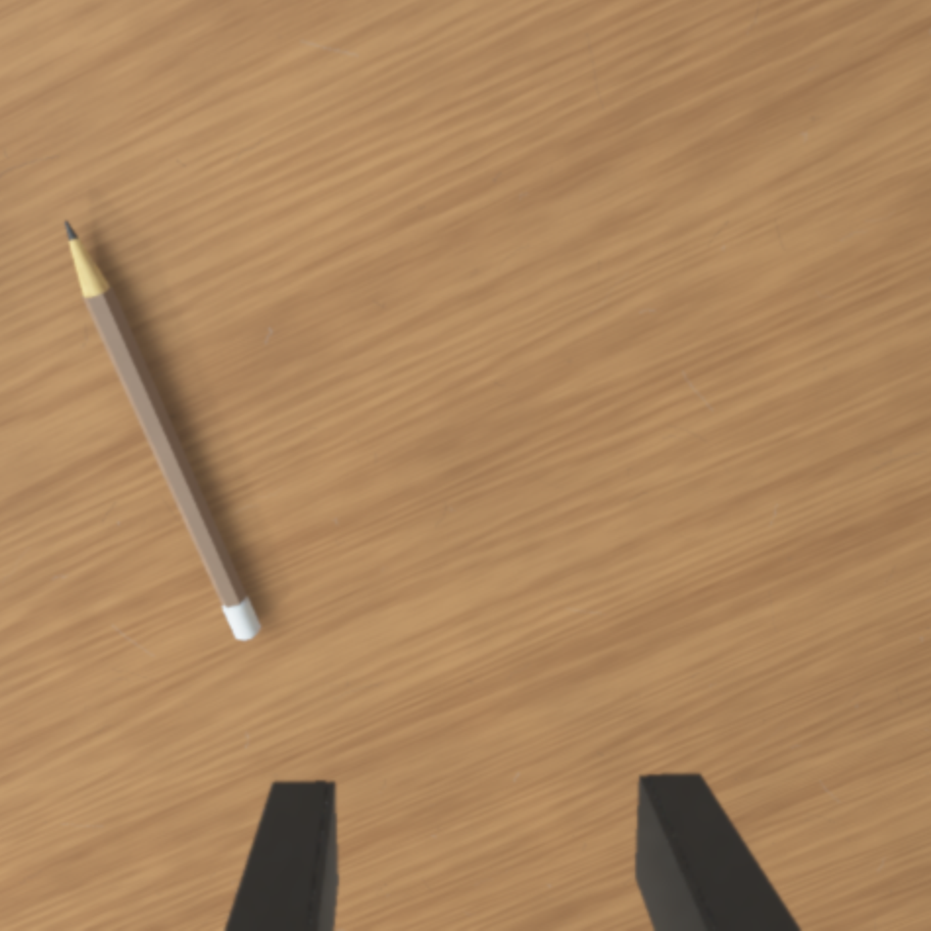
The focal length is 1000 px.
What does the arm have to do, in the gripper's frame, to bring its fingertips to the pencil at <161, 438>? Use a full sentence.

Using the gripper's own axes, the move from the fingertips to the pencil at <161, 438> is 7.1 centimeters left, 2.5 centimeters up and 13.1 centimeters forward.

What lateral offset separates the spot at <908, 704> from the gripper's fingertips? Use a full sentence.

I need to move sideways to line up with the spot at <908, 704>, and the move is 15.9 centimeters right.

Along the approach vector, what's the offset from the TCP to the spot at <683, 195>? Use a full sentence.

Along the gripper's pointing direction, the spot at <683, 195> lies ahead of the fingertips by 13.6 centimeters.

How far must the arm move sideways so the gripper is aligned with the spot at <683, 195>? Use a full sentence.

Compared with the fingertips, the spot at <683, 195> sits off to the side by 5.8 centimeters right.

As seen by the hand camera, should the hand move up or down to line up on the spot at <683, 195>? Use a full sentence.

As shown by the wrist cam, the gripper reaches the spot at <683, 195> in aim by moving up.

